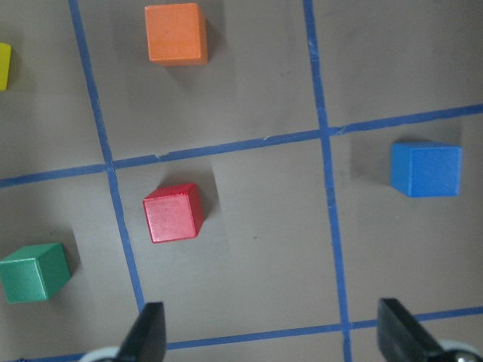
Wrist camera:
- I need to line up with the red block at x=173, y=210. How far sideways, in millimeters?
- left 83 millimeters
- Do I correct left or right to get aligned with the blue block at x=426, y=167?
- right
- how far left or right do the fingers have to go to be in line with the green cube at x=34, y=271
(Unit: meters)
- left 0.237 meters
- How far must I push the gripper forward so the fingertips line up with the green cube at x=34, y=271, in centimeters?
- 21.0 centimeters
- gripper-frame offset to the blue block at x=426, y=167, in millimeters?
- right 165 millimeters, then up 50 millimeters, then forward 187 millimeters
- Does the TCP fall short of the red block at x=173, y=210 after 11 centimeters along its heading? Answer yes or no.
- yes
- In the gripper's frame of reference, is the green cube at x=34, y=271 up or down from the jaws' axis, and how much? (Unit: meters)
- down 0.064 meters
